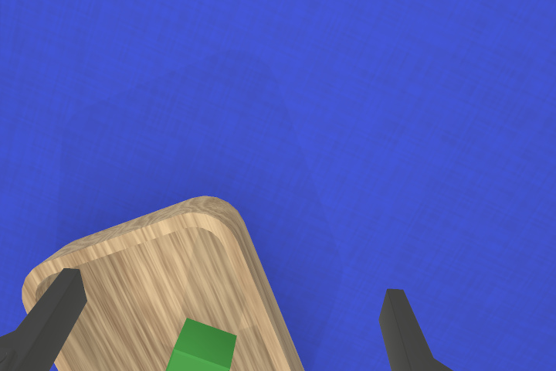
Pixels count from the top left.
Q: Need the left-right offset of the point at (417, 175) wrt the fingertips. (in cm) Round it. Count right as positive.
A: 9
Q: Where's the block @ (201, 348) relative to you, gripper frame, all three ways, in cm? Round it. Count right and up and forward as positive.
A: [-2, -8, 4]
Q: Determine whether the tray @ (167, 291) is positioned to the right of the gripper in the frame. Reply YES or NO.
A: NO
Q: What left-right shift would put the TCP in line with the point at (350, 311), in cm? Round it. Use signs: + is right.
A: 6
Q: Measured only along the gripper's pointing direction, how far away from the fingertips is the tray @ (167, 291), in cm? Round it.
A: 7
